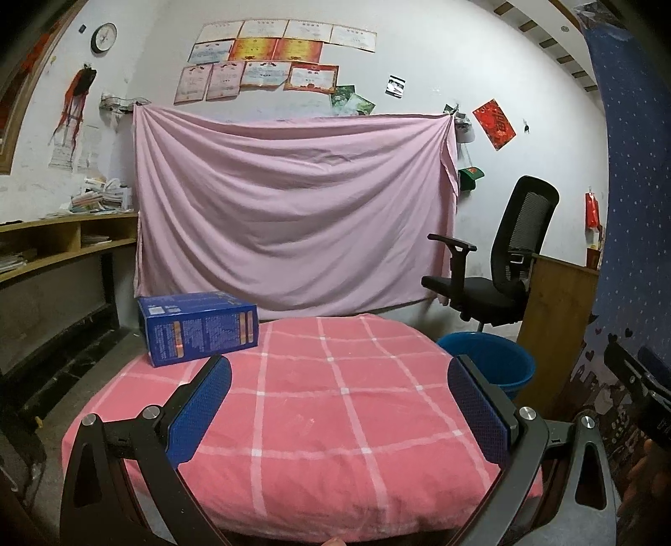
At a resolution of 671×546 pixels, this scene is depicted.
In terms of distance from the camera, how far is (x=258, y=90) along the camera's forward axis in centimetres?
103.9

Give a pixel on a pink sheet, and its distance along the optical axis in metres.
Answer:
(293, 202), 1.176 metres

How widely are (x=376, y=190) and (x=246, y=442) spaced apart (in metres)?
1.262

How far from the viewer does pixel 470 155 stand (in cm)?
129.0

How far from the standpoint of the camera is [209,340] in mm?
341

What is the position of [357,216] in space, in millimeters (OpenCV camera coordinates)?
(107, -341, 1279)

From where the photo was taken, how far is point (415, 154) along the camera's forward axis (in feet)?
4.061

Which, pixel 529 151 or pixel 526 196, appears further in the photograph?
pixel 529 151

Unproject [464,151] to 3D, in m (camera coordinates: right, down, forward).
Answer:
(0.779, -0.803, 1.278)

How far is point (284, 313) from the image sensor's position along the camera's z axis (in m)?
1.295

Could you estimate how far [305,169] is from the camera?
3.759 feet

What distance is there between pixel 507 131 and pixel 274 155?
1621 mm

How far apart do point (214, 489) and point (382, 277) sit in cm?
128.8

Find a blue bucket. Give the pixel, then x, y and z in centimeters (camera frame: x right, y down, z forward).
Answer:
(494,361), at (43.0, 21.2, 58.3)

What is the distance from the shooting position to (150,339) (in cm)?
27.3

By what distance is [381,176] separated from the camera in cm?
123.1

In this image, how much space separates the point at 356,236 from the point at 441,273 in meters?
0.547

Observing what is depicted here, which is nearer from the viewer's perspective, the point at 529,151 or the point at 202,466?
the point at 202,466

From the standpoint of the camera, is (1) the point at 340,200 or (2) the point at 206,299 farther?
(1) the point at 340,200

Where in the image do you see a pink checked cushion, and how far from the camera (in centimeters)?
(318, 403), 27.9 centimeters

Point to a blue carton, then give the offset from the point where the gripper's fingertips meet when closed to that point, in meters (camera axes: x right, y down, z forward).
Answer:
(198, 326), offset (-0.197, 0.027, 0.196)
